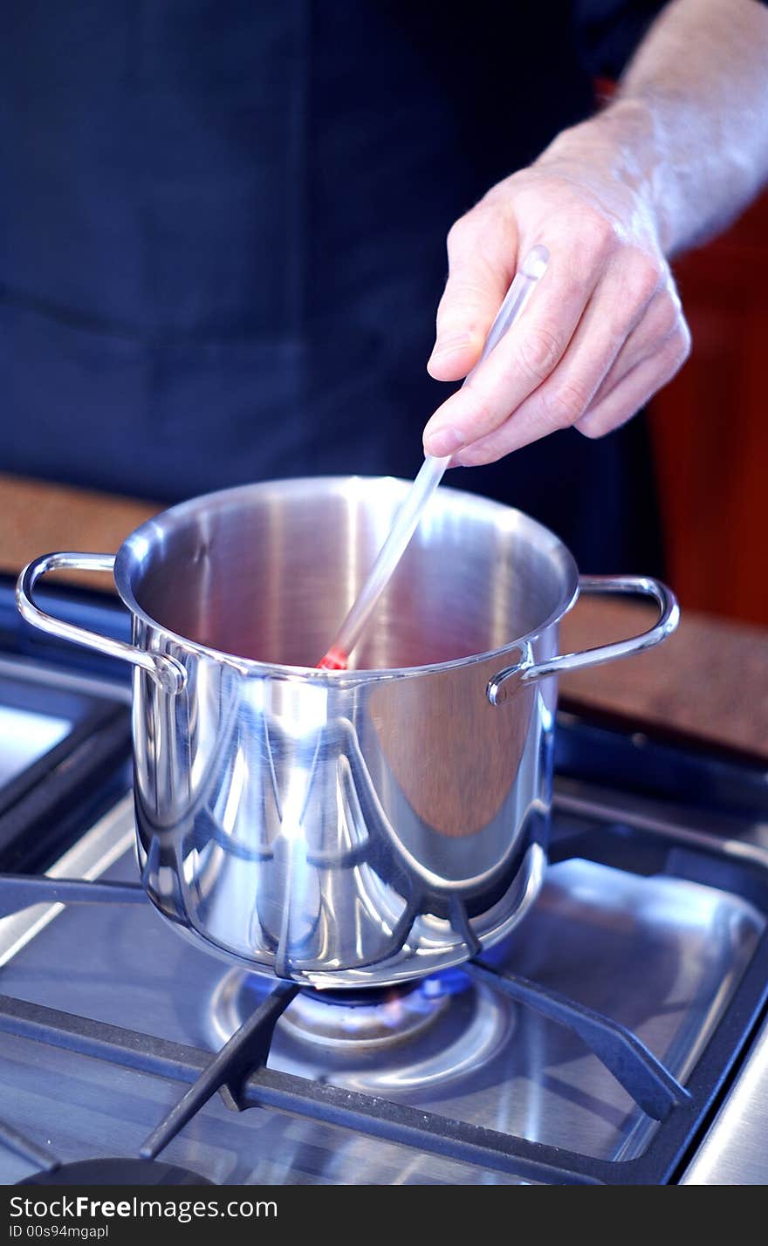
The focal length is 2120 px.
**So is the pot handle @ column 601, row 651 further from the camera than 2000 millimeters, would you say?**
No.

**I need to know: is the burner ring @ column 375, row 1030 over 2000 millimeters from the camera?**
No.

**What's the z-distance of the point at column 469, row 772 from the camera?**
Depth: 873 millimeters.

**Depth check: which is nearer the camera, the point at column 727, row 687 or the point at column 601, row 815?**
I'd say the point at column 601, row 815.

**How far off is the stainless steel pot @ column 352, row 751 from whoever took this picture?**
Close to 839 millimeters.

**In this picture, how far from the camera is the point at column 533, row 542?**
The depth is 954 millimeters.

